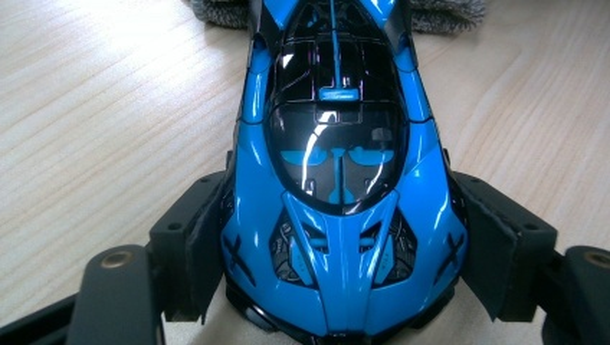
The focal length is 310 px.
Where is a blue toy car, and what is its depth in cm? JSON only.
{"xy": [344, 235], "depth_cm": 7.2}
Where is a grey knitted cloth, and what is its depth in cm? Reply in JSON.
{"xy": [440, 16], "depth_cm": 15.4}
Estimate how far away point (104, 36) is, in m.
0.16
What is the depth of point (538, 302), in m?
0.06
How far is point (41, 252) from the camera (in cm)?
10.3
